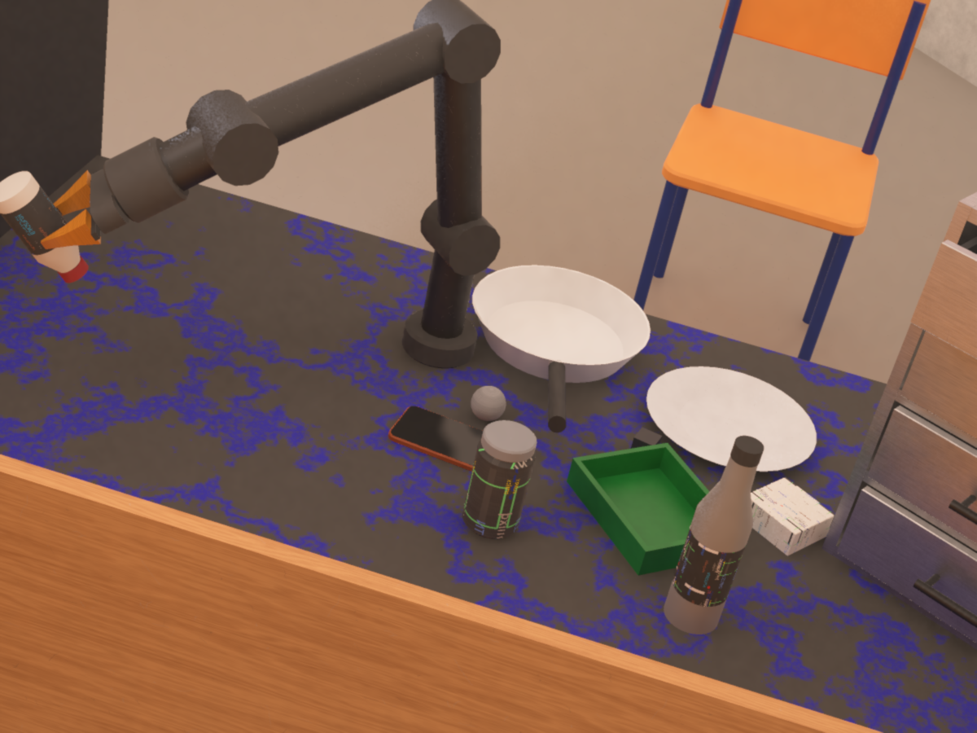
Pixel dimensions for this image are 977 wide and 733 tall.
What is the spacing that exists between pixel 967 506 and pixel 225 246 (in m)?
1.04

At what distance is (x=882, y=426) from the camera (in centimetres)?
169.4

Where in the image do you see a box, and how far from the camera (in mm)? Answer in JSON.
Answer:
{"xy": [789, 516], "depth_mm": 1786}

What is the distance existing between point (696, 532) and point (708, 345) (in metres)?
0.59

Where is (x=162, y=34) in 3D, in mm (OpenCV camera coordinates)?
(-941, -957, 4467)

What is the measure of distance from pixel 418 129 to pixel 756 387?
7.808ft

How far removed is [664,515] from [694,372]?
30.1 cm

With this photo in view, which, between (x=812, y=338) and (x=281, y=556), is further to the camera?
(x=812, y=338)

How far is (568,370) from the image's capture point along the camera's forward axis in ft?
6.45

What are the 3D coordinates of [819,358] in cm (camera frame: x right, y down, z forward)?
(77.5, -1.8, 362.8)

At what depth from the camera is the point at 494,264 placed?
146.31 inches

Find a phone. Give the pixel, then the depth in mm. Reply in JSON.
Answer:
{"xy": [436, 436], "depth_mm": 1831}

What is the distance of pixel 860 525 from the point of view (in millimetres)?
1740

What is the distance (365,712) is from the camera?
4.357ft

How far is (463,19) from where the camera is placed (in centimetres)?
170.1

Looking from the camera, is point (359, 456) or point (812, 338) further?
point (812, 338)

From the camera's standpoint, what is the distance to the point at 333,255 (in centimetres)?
215.2

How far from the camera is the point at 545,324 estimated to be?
209.4cm

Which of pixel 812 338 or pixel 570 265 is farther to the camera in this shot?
pixel 570 265
